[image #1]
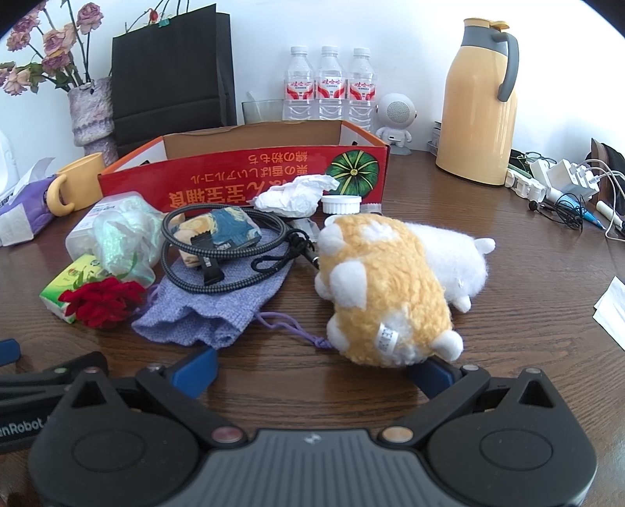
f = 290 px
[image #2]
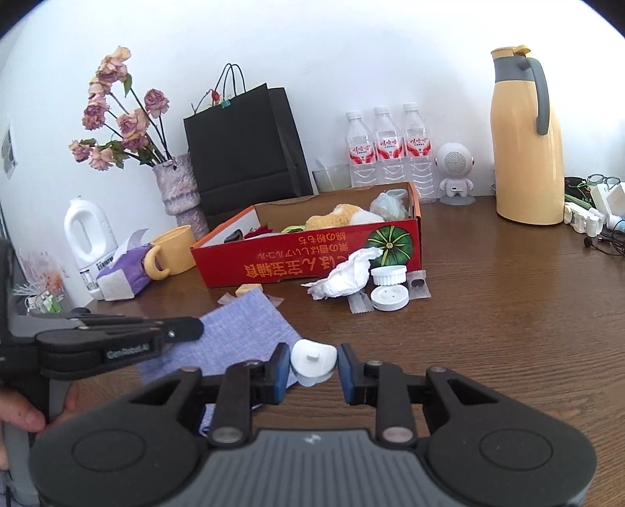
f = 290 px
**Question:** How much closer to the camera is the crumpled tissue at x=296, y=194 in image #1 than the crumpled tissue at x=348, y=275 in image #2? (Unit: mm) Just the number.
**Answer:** 57

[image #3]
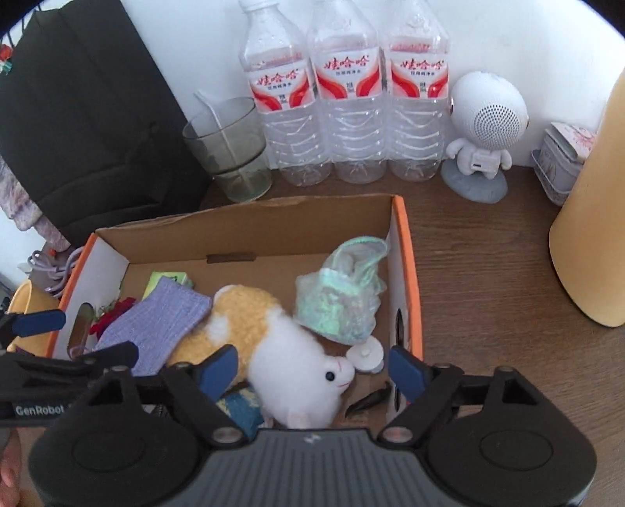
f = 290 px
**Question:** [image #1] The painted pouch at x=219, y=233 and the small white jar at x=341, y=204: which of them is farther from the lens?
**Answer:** small white jar

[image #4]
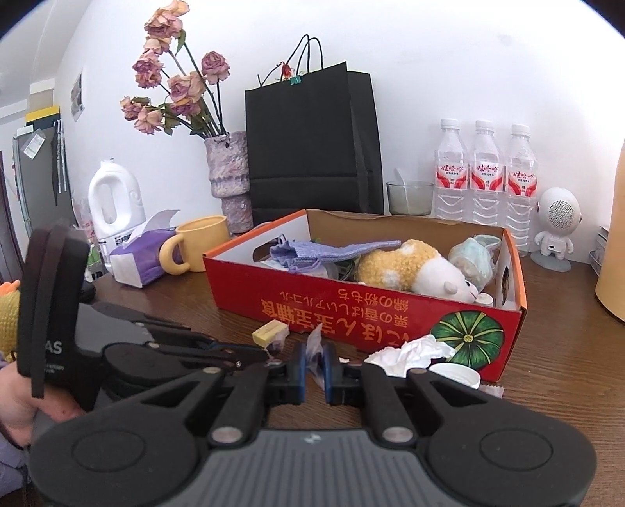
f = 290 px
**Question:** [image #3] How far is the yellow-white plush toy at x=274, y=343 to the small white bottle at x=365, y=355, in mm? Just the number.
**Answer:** 68

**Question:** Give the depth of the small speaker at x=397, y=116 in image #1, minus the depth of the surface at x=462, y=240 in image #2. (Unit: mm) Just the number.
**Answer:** 108

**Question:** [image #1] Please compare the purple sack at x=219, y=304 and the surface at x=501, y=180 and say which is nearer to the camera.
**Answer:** purple sack at x=219, y=304

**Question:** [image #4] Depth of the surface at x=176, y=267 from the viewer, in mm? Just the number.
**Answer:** 447

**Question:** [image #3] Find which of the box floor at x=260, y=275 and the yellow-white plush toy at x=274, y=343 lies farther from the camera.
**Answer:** box floor

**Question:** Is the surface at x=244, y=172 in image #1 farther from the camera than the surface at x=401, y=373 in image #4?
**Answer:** Yes.

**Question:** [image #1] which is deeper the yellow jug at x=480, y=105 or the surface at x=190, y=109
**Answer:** surface at x=190, y=109

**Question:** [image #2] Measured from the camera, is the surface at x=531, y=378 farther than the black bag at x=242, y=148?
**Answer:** No.

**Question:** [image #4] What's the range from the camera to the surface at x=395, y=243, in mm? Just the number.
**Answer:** 337

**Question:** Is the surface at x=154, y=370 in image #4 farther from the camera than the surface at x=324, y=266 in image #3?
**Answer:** No.

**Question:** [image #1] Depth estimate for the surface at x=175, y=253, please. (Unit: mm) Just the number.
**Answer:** 251

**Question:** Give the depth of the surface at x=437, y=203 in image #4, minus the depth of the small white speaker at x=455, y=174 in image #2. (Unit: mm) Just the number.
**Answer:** -70

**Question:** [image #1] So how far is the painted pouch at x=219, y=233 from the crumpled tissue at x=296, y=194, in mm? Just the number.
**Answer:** 79

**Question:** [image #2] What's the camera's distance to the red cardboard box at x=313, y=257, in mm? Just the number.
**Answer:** 367

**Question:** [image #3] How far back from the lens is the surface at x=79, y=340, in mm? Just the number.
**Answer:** 236

